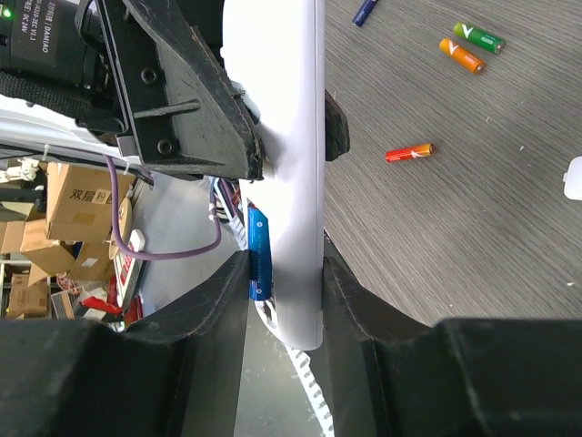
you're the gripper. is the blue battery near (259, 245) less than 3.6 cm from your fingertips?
Yep.
